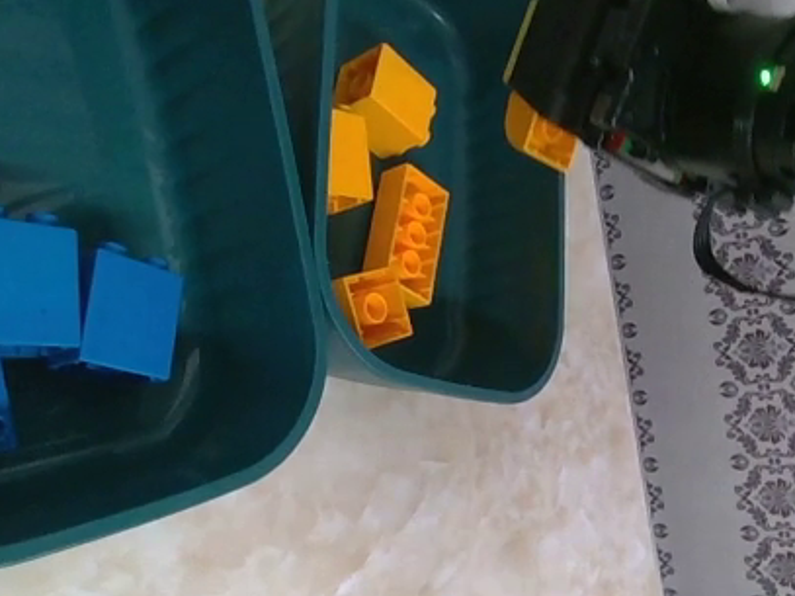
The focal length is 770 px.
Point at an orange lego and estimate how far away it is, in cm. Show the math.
Pixel: (376, 85)
Endpoints: (358, 57), (422, 146)
Size in the image = √((422 - 358)² + (146 - 57)²) = 110 px
Real size ≈ 5.1 cm
Distance from the camera = focal length · real size / size in the image = 770 · 5.1 / 110 = 35.7 cm
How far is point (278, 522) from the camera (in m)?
0.34
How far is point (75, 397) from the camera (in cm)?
27.1
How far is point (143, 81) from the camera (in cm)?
29.9
